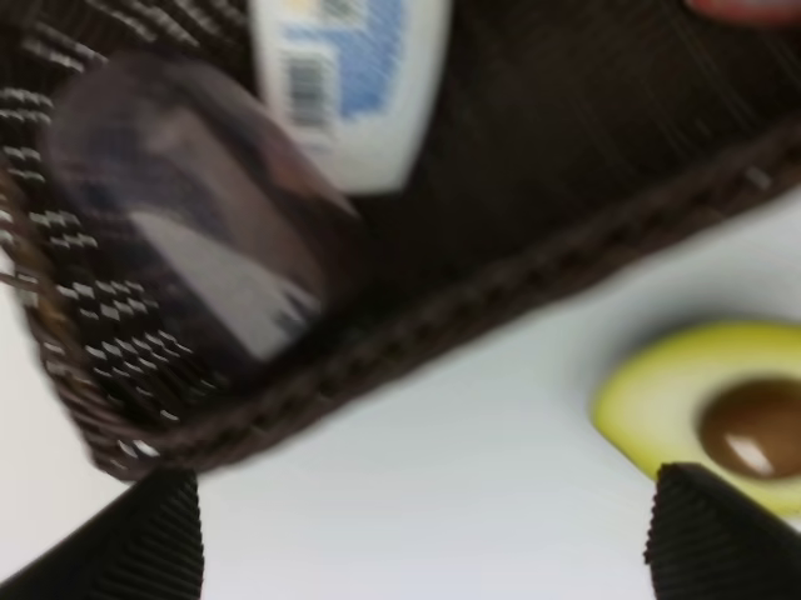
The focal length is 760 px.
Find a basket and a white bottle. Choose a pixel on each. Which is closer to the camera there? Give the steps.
Basket: at (501, 288), depth: about 18.8 cm
White bottle: at (352, 88), depth: about 24.6 cm
Depths: 18.8 < 24.6
Closer to the camera: basket
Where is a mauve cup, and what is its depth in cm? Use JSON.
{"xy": [189, 213], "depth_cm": 22.9}
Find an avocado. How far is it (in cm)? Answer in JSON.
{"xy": [714, 414], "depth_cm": 23.0}
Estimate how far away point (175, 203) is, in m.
0.229
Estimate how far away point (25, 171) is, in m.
0.245
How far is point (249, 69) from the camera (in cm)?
30.7
